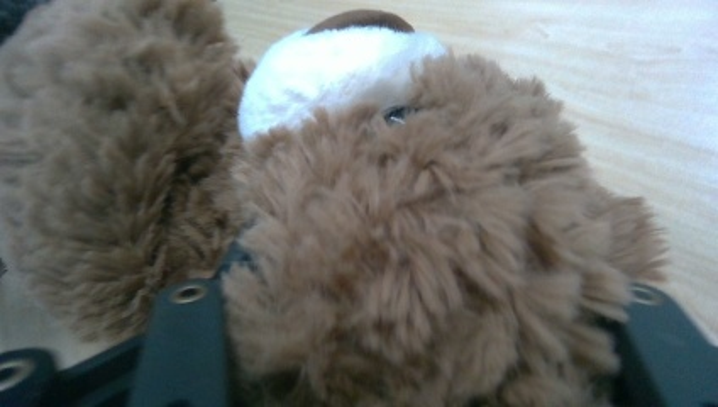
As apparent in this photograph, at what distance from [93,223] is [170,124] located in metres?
0.038

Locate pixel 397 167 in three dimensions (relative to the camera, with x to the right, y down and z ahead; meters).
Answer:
(0.008, -0.008, 0.078)

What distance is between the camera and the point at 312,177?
8.1 cm

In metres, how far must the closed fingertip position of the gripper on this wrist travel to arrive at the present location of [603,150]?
0.137

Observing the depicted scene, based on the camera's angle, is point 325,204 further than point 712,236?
No

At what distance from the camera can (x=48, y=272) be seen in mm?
114

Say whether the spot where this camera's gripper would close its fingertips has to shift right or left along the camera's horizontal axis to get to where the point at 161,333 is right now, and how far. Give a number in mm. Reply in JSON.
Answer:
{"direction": "left", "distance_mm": 42}

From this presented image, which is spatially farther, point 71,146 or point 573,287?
point 71,146

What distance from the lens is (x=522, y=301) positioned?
6.7cm

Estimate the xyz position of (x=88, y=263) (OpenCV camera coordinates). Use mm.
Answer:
(-84, 19, 114)

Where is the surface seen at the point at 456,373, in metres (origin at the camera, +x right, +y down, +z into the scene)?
(0.017, 0.030, 0.065)

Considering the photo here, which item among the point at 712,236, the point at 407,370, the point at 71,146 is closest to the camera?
the point at 407,370

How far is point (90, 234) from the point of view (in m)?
0.112

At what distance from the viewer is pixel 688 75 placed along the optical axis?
0.651 feet

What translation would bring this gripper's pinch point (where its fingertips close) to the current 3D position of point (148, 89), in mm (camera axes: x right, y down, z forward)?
(-74, -42, 1)

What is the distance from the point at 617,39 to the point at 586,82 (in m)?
0.048

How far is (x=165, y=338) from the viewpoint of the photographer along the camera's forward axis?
6.1 cm

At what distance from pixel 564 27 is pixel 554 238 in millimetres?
253

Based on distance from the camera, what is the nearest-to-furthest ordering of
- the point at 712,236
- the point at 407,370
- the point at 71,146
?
the point at 407,370 → the point at 71,146 → the point at 712,236

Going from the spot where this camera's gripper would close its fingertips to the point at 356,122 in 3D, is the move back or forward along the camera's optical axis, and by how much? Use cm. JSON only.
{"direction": "back", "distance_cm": 3.0}

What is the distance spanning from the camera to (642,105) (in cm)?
19.3

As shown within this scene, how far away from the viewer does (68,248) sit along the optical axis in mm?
113

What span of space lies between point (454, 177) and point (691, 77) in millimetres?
210

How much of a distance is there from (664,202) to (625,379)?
13.2 centimetres

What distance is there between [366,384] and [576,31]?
282 millimetres

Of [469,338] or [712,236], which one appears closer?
[469,338]

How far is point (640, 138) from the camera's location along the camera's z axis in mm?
180
